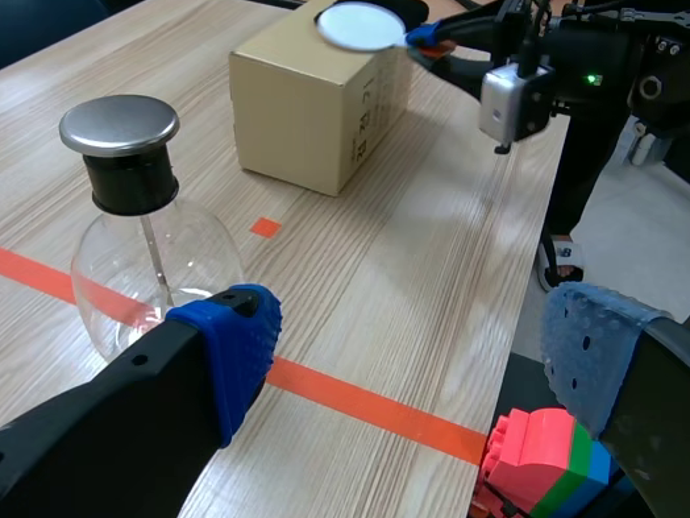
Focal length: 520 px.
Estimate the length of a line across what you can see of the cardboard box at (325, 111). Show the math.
True span ≈ 13.5 cm
Endpoints: (250, 39), (369, 153)
Apparent span = √((369 − 250)² + (153 − 39)²) = 165 px
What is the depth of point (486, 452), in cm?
29.6
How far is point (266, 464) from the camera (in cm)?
28.2
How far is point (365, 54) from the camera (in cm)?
40.1
